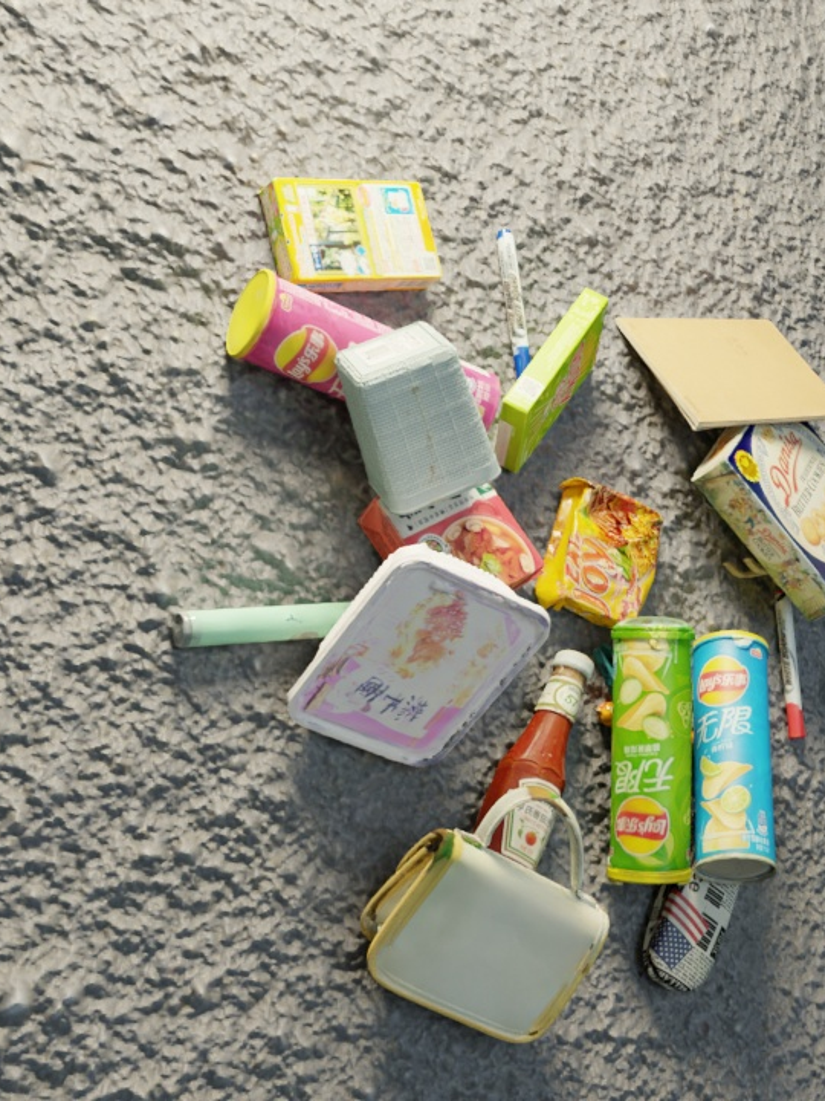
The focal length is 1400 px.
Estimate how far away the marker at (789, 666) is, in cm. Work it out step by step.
Opposite edges: (782, 594), (796, 739)
True span parallel to the image plane: about 14.2 cm
Span in the image = sqrt((796 - 782)^2 + (739 - 594)^2) = 146 px
Distance from the camera = focal length * true span / span in the image = 1400 * 14.2 / 146 = 136.2 cm
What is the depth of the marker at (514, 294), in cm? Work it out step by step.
Opposite edges: (502, 228), (522, 373)
True span parallel to the image plane: about 13.0 cm
Span in the image = sqrt((522 - 502)^2 + (373 - 228)^2) = 146 px
Distance from the camera = focal length * true span / span in the image = 1400 * 13.0 / 146 = 124.7 cm
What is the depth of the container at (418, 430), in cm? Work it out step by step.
Opposite edges: (385, 334), (442, 499)
True span parallel to the image plane: about 13.1 cm
Span in the image = sqrt((442 - 385)^2 + (499 - 334)^2) = 175 px
Distance from the camera = focal length * true span / span in the image = 1400 * 13.1 / 175 = 104.8 cm
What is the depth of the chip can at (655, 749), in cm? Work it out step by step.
Opposite edges: (650, 615), (649, 885)
True span parallel to the image plane: about 22.5 cm
Span in the image = sqrt((650 - 649)^2 + (885 - 615)^2) = 270 px
Distance from the camera = focal length * true span / span in the image = 1400 * 22.5 / 270 = 116.7 cm
